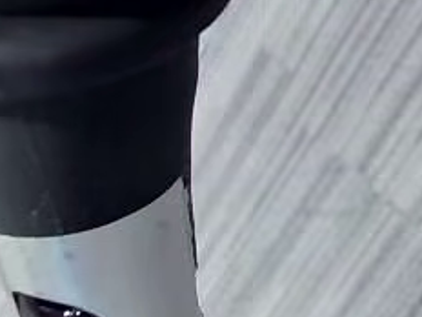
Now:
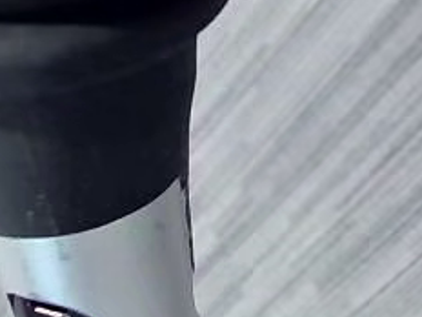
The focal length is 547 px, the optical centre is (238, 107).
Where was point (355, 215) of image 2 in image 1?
[237, 260]
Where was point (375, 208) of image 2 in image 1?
[251, 251]
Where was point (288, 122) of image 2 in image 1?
hidden
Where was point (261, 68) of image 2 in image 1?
hidden
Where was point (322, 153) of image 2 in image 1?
[207, 208]
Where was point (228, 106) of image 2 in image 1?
hidden
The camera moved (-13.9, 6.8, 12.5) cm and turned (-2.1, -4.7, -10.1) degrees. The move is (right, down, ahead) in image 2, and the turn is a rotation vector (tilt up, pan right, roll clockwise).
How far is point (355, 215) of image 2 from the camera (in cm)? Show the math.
In image 1: (237, 260)
Lens distortion: small
With the camera's turn undone = (237, 260) rotated by (2.1, 4.7, 10.1) degrees = (257, 240)
Parallax in x = 257 - 355 = -98 px
Pixels from centre = 257 - 238 = 19 px
Depth = (focal length · move right - pixels from centre · move ahead) / parallax = (547 · (-13.9) - 19 · 12.5) / (-98) = (-7603.3 - 237.5) / (-98) = -7840.8 / (-98) = 80.0 cm
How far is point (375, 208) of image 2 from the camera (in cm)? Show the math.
In image 1: (251, 251)
Lens distortion: small
With the camera's turn undone = (251, 251) rotated by (2.1, 4.7, 10.1) degrees = (272, 234)
Parallax in x = 272 - 375 = -103 px
Pixels from centre = 272 - 238 = 34 px
Depth = (focal length · move right - pixels from centre · move ahead) / parallax = (547 · (-13.9) - 34 · 12.5) / (-103) = (-7603.3 - 425) / (-103) = -8028.3 / (-103) = 77.9 cm
